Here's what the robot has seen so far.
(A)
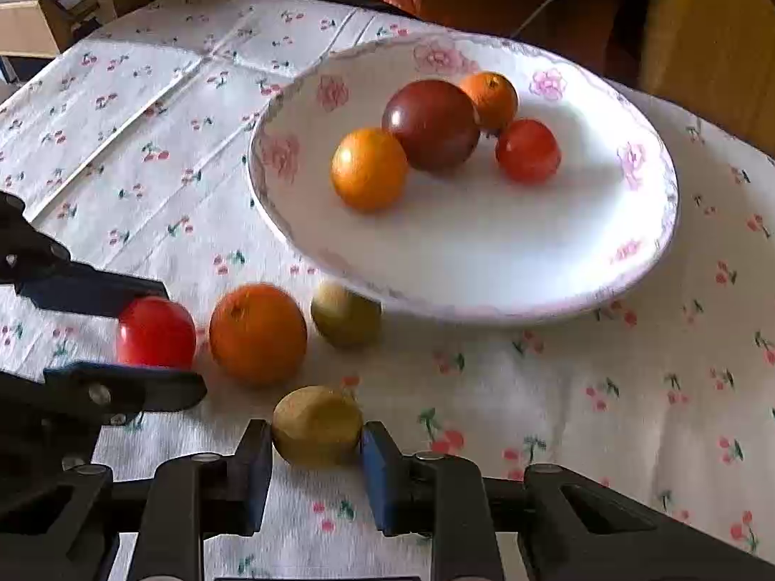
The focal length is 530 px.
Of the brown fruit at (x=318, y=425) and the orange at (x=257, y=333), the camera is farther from the orange.
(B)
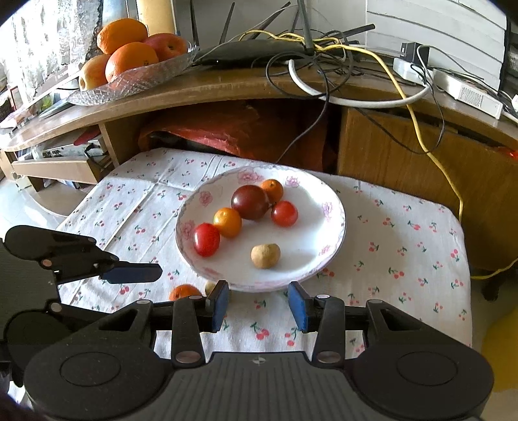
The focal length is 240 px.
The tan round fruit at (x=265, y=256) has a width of 2.8 cm.
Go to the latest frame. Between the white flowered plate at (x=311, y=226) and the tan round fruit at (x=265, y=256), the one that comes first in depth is the tan round fruit.
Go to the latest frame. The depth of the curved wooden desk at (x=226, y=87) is 25.3 cm.
